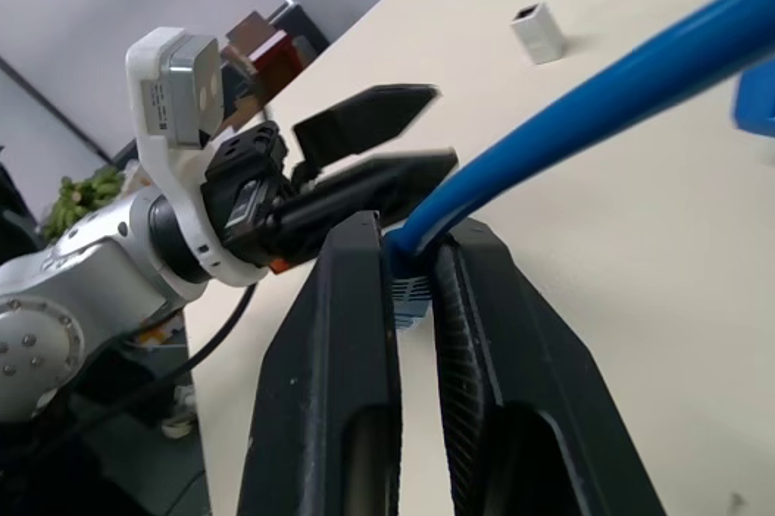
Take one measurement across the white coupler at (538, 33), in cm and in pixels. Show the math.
Real span ≈ 2.4 cm
Endpoints: (521, 44), (556, 24)
Span in pixels = sqrt((556 - 521)^2 + (44 - 24)^2) = 40 px
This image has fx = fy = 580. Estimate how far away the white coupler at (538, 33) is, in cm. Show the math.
Distance = focal length * real span / span in pixels = 580 * 2.4 / 40 = 34.8 cm
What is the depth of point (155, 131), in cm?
22.2
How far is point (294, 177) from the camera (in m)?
0.269
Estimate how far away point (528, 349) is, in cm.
6.5
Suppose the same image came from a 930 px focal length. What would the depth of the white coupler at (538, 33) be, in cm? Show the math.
Distance = focal length * real span / span in pixels = 930 * 2.4 / 40 = 55.8 cm
